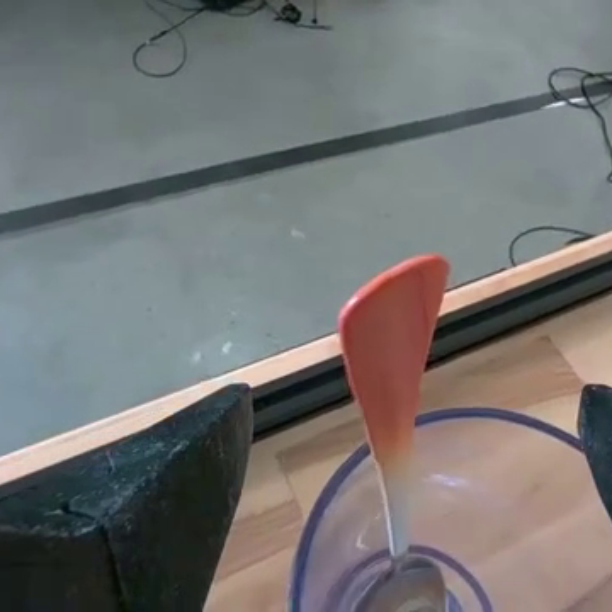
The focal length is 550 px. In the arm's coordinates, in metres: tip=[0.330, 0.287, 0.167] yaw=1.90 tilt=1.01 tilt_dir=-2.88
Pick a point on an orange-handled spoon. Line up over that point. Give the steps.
Orange-handled spoon: pixel (390, 368)
Going straight down, the gripper lands at: (417, 412)
Gap right in the picture ≈ -0.006 m
Gap up in the picture ≈ 0.003 m
Picture right, in the arm's axes = (cos(yaw), sin(yaw)) = (cos(1.90), sin(1.90)) = (-0.323, 0.946)
Picture up, in the arm's axes = (-sin(yaw), cos(yaw)) = (-0.946, -0.323)
Move = gap right × picture right + gap up × picture up = -0.006 × (-0.323, 0.946) + 0.003 × (-0.946, -0.323) = (-0.001, -0.007) m
Goal = tip + move = (0.330, 0.287) + (-0.001, -0.007) = (0.329, 0.280) m
Length of the move = √((-0.001)² + (-0.007)²) = 0.007 m
Lined up already (within 0.02 m)? 0.007 < 0.02, so yes
